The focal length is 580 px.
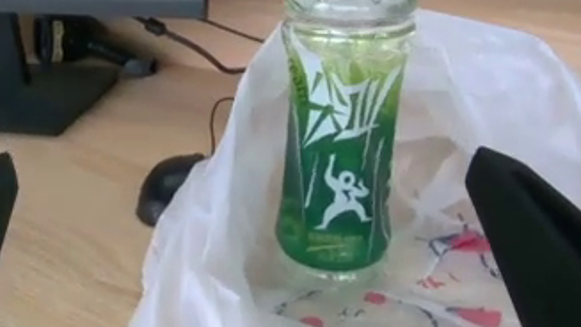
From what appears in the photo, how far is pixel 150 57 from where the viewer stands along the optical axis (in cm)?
74.0

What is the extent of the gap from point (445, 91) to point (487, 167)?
25.5cm

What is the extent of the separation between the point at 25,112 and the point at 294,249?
0.395m

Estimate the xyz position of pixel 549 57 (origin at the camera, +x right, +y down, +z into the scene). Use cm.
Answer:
(14.2, -5.8, 35.0)

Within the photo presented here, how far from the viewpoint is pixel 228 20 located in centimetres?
66.5

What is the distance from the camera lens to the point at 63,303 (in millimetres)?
354

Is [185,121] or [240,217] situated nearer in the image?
[240,217]

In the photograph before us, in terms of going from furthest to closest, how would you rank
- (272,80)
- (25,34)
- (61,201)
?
1. (25,34)
2. (61,201)
3. (272,80)

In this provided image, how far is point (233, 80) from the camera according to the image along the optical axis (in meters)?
0.700

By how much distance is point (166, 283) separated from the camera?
10.32 inches

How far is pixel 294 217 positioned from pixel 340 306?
2.68 inches

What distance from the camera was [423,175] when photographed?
423mm

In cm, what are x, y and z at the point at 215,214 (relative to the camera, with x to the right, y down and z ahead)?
(-4.0, 2.7, 30.8)

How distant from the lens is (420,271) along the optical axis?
403 millimetres

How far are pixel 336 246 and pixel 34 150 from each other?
0.350 meters

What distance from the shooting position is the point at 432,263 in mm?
409

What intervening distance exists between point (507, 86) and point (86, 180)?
338 mm

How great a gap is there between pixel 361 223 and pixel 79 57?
0.560 m

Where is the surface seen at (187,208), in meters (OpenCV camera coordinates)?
(-0.053, 0.023, 0.292)

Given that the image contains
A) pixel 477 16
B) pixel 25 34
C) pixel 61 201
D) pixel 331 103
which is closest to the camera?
pixel 331 103

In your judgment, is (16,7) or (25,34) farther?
(25,34)

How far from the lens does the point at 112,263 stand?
15.55 inches

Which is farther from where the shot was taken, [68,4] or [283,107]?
[68,4]
